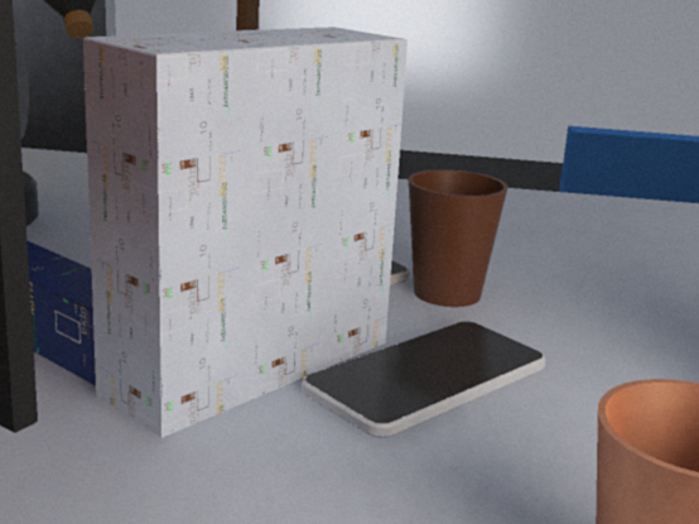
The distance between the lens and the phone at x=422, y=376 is 21.3 inches.
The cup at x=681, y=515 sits 12.4 inches from the camera.
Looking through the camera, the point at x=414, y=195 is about 25.4 inches away.
